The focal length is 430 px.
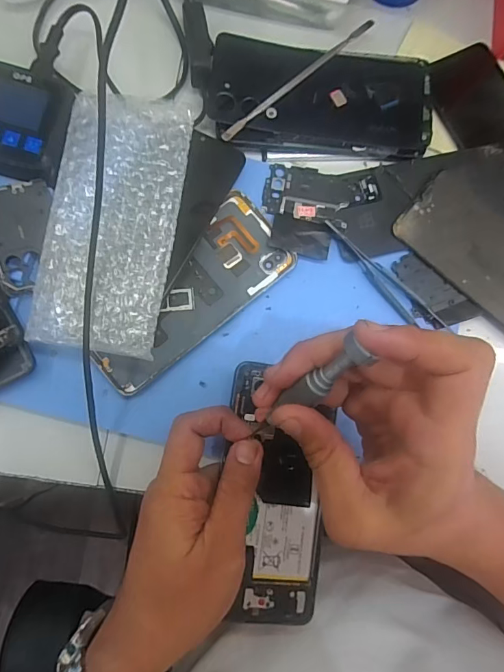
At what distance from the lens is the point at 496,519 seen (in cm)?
23.4

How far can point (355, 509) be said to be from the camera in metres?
0.205

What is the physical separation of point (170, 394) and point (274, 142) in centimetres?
21.0

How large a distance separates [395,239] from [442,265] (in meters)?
0.040

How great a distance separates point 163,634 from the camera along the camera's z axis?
227mm

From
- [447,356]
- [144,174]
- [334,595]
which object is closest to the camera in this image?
[447,356]

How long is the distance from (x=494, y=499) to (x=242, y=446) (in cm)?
14.6

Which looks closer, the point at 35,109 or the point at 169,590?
the point at 169,590

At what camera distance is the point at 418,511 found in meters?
0.192

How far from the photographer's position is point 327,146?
339 mm

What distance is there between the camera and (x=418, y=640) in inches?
11.41

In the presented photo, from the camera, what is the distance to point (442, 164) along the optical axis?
1.127ft

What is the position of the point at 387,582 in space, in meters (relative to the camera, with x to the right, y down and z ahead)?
(0.107, 0.194, 0.342)

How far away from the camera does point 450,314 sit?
1.081 feet

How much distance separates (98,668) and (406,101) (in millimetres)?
431

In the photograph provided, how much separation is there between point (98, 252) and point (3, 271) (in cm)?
7.1

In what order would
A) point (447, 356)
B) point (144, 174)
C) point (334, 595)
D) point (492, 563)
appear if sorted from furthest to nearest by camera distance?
1. point (334, 595)
2. point (144, 174)
3. point (492, 563)
4. point (447, 356)

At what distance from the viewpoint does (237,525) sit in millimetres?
244

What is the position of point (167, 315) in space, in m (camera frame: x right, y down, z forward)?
(-0.060, -0.014, 0.308)

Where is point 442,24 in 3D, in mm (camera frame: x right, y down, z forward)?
(166, -272, 379)

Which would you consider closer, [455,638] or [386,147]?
[455,638]

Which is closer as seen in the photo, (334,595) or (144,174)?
(144,174)

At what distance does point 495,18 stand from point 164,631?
0.537m
